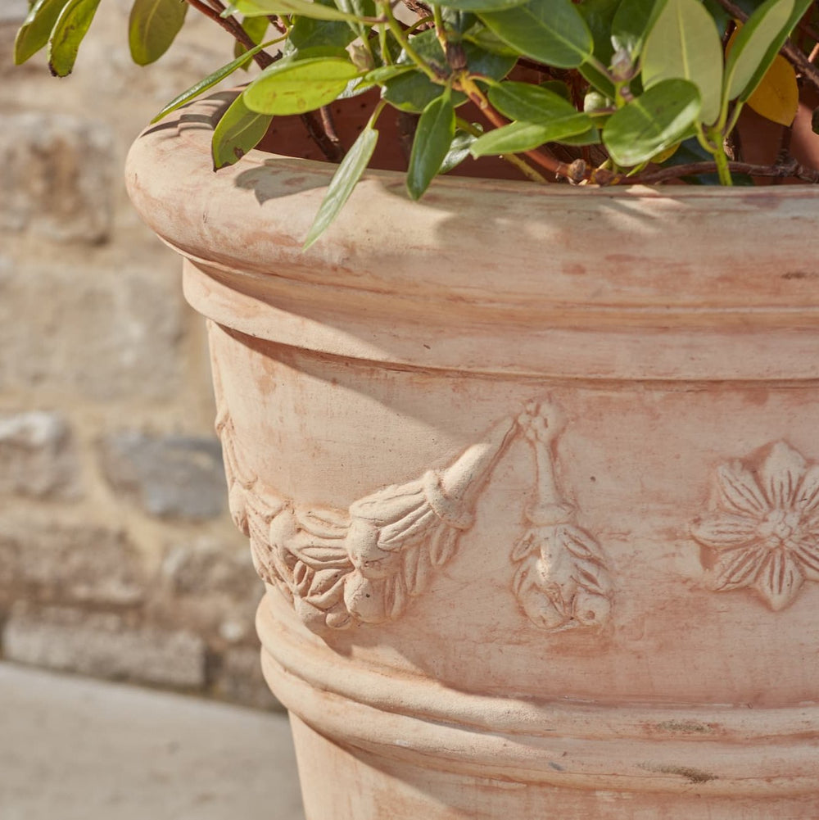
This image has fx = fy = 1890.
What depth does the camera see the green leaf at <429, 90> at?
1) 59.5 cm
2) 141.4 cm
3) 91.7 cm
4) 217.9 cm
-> 3)
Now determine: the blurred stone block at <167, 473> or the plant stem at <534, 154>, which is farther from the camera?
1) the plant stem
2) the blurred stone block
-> 2)
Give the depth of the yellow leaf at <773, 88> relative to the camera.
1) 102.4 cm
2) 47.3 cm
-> 1)
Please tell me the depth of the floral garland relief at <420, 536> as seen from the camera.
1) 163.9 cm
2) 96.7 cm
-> 2)
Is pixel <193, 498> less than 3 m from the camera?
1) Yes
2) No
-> 1)
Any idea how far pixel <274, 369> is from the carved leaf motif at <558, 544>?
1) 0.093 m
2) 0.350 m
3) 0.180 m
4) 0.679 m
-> 3)
